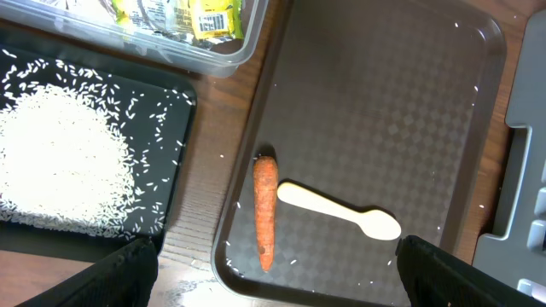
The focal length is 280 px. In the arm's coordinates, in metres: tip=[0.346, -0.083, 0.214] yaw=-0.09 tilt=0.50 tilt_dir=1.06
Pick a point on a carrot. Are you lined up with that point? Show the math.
Carrot: pixel (266, 171)
Spot straight below the gripper: (232, 183)
Offset right in the image ~ 0.034 m
Offset up in the image ~ 0.014 m
Image right, in the arm's axes = (cos(yaw), sin(yaw)) = (cos(-0.09), sin(-0.09)) = (0.996, -0.090)
Image up, in the arm's axes = (-sin(yaw), cos(yaw)) = (0.090, 0.996)
Move = offset right * image right + offset up * image up = 0.034 * (0.996, -0.090) + 0.014 * (0.090, 0.996) = (0.035, 0.011) m
Target = tip + move = (0.346, -0.083) + (0.035, 0.011) = (0.381, -0.072) m
Distance to move = sqrt(0.035**2 + 0.011**2) = 0.037 m
Lined up (within 0.02 m)? 0.037 >= 0.02, so no
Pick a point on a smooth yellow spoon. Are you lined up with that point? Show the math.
Smooth yellow spoon: pixel (380, 226)
Spot straight below the gripper: (232, 183)
Offset right in the image ~ 0.180 m
Offset up in the image ~ -0.056 m
Image right, in the arm's axes = (cos(yaw), sin(yaw)) = (cos(-0.09), sin(-0.09)) = (0.996, -0.090)
Image up, in the arm's axes = (-sin(yaw), cos(yaw)) = (0.090, 0.996)
Move = offset right * image right + offset up * image up = 0.180 * (0.996, -0.090) + (-0.056) * (0.090, 0.996) = (0.174, -0.072) m
Target = tip + move = (0.346, -0.083) + (0.174, -0.072) = (0.520, -0.155) m
Distance to move = sqrt(0.174**2 + (-0.072)**2) = 0.188 m
Lined up (within 0.02 m)? 0.188 >= 0.02, so no
